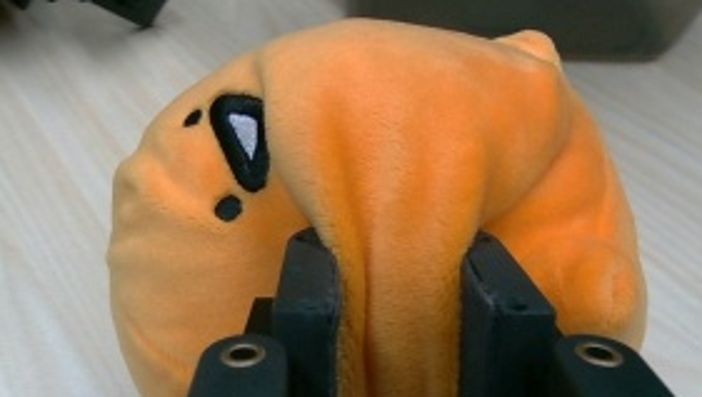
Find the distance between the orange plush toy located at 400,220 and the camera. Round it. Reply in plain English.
Its depth is about 4 inches.
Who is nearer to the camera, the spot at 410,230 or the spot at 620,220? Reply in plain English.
The closer one is the spot at 410,230.
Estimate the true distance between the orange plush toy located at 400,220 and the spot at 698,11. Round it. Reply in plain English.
Approximately 12 inches.
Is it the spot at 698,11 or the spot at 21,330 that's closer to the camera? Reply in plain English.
The spot at 21,330 is the nearer one.
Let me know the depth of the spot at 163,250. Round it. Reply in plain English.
Its depth is about 4 inches.
